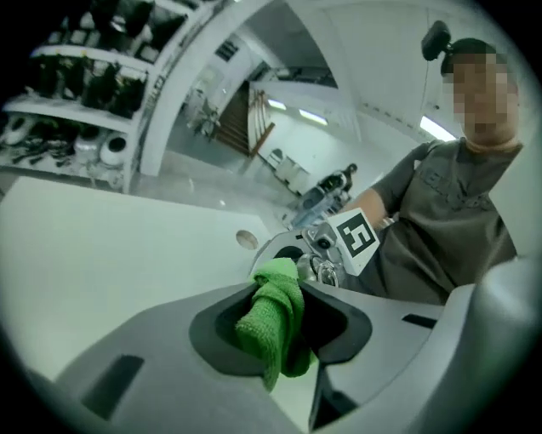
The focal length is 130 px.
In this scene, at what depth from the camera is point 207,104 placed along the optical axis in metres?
1.866

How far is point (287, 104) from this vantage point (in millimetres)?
3965

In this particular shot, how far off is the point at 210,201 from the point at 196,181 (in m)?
0.402

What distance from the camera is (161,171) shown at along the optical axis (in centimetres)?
130.4

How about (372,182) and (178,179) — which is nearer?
(178,179)

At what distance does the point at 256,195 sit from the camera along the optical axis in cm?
254.8

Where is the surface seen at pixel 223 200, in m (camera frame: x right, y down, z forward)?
(-0.681, -0.237, 1.779)

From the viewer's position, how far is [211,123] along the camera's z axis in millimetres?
2438

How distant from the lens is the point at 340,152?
3187mm

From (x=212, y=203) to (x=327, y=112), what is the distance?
13.290 ft

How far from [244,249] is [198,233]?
0.102 meters

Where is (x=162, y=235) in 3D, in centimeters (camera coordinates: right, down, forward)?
(-17.8, 3.0, 17.7)

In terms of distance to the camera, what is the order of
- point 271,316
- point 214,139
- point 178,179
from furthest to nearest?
point 214,139 → point 178,179 → point 271,316

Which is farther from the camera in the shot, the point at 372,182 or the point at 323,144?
the point at 323,144

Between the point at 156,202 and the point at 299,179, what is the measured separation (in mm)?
3894

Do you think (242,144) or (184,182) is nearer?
(184,182)

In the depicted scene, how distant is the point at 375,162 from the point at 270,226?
316.7 centimetres

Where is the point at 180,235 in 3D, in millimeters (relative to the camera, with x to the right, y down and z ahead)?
(-158, 32, 201)

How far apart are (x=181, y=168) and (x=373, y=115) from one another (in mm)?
3396

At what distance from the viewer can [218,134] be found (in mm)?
2987

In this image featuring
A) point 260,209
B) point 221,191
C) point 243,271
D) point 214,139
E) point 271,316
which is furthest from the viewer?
point 214,139

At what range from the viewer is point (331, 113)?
113.59 inches

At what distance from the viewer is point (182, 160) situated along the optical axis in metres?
1.392
